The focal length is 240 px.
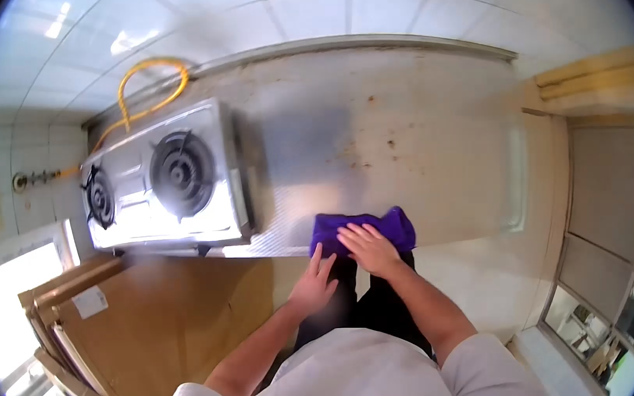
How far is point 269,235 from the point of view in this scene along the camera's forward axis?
1203mm

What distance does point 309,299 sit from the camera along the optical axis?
1.626ft

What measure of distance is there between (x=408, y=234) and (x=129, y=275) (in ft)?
2.92

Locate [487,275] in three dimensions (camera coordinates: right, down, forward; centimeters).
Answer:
(182.1, 82.7, 200.7)

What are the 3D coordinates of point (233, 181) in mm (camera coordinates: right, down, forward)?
(-196, -39, 542)

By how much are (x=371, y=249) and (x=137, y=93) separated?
0.89 m

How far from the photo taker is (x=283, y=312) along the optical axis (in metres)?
0.48

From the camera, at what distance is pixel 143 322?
593mm

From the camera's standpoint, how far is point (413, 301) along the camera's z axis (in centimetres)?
43.2

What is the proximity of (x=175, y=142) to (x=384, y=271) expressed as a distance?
60.3 centimetres

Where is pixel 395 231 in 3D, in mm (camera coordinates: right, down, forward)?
(202, 86, 593)

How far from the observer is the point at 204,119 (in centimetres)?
50.5

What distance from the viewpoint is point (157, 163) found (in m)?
0.54

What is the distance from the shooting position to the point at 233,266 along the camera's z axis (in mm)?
1010

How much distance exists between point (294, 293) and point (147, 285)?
52.2 cm

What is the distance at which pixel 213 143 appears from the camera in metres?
0.52
